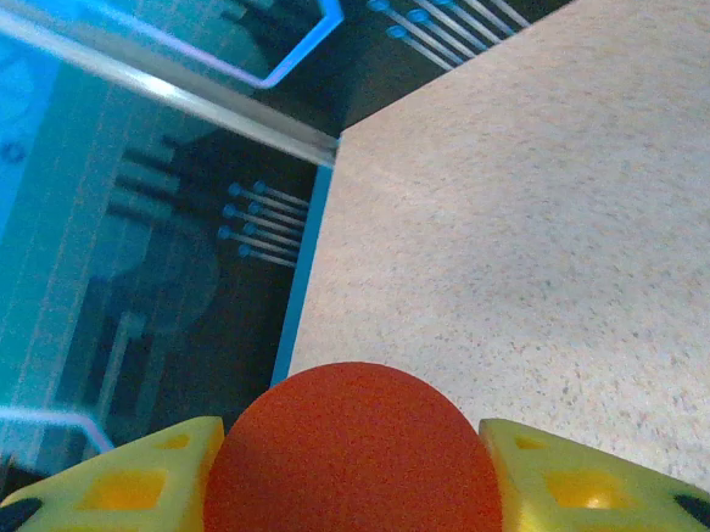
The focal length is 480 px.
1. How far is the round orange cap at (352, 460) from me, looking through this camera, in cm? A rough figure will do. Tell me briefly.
Roughly 8 cm from the viewpoint.
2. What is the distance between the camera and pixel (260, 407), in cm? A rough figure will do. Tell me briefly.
It's roughly 9 cm from the lens.
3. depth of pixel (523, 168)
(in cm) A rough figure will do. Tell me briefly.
44 cm.
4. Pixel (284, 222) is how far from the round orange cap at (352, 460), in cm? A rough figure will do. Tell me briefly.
Around 76 cm.
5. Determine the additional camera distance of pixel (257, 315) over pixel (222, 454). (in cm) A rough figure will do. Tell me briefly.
Pixel (257, 315) is 71 cm farther back.
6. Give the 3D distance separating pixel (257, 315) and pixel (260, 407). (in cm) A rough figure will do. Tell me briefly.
~71 cm
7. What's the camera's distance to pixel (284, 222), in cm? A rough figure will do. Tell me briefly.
82 cm or so.
